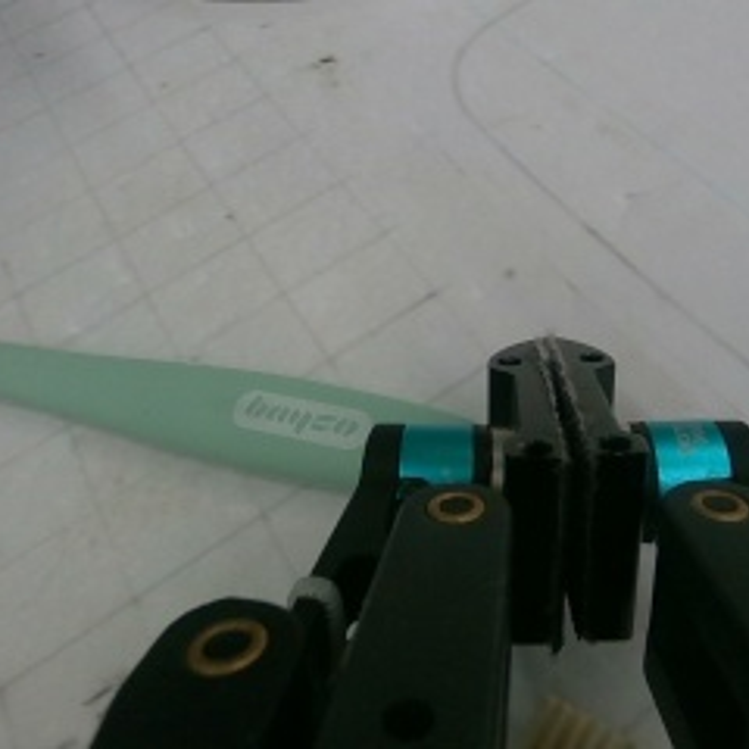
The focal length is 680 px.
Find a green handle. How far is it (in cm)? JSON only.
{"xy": [273, 425], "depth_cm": 11.3}
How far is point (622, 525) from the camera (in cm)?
7.1
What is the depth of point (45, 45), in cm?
19.2
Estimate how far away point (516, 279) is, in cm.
12.9
